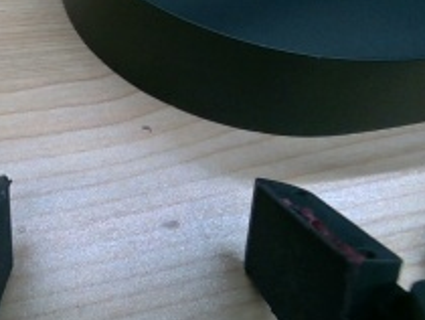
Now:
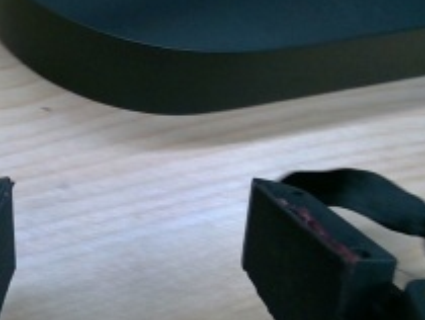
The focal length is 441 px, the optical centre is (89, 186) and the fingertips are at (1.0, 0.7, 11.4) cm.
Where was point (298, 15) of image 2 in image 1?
out of view
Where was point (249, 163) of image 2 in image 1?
[404, 199]
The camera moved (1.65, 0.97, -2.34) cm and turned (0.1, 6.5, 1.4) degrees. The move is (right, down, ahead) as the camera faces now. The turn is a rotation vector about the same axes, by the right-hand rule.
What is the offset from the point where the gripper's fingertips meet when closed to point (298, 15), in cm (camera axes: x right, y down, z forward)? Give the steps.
Match in image 1: out of view, so can't triangulate
Estimated depth ≈ 18.8 cm
Right of the camera = (x - centre x) · depth / focal length = (298 - 89) · 18.8 / 441 = 8.9 cm
Down from the camera = (y - centre y) · depth / focal length = (15 - 186) · 18.8 / 441 = -7.3 cm
From the fingertips = (right, down, depth) - fingertips = (8.9, -7.3, 18.8) - (1.0, 0.7, 11.4) = (7.9, -8.0, 7.4) cm
If I closed now, would that point be between the fingertips? no
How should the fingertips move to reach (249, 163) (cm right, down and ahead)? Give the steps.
Match in image 1: (404, 199)
Lens distortion: small
Corrected for the turn = (404, 199) rotated by (-0.1, -6.5, -1.4) degrees = (334, 192)
Parallax in x = 334 - 249 = 85 px
Pixels from centre = 334 - 89 = 245 px
Depth = (focal length · move right - pixels from centre · move ahead) / parallax = (441 · 1.65 - 245 · (-2.34)) / 85 = (727.65 - (-573.3)) / 85 = 1300.95 / 85 = 15.3 cm
Right of the camera = (x - centre x) · depth / focal length = (249 - 89) · 15.3 / 441 = 5.6 cm
Down from the camera = (y - centre y) · depth / focal length = (163 - 186) · 15.3 / 441 = -0.8 cm
From the fingertips = (right, down, depth) - fingertips = (5.6, -0.8, 15.3) - (1.0, 0.7, 11.4) = (4.6, -1.5, 3.9) cm
If I closed now, would that point be between the fingertips? no
